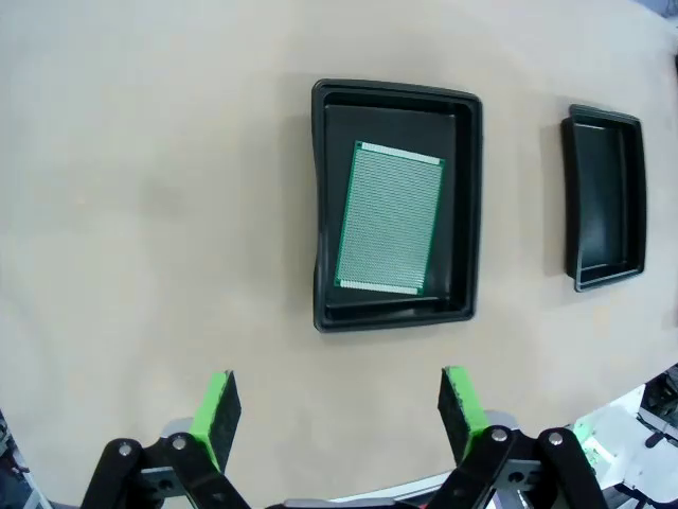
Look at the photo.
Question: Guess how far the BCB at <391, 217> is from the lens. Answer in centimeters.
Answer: approx. 31.5 cm

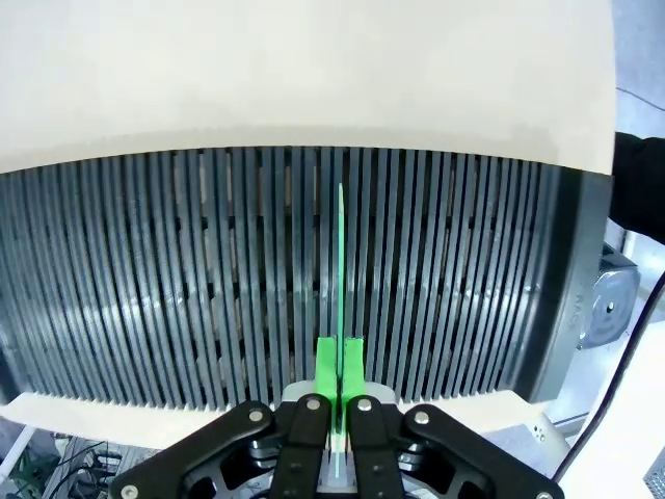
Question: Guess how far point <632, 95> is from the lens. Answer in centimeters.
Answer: approx. 106.3 cm

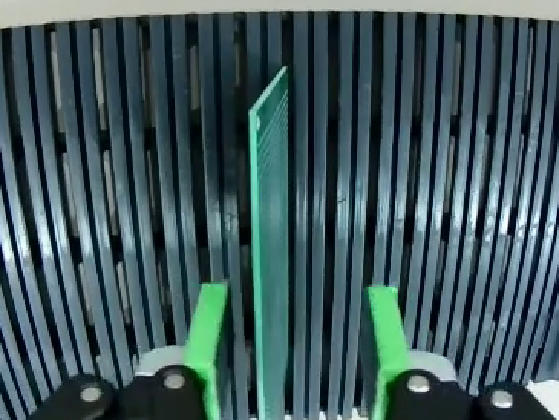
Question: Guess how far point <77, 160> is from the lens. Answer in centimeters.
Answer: approx. 18.0 cm

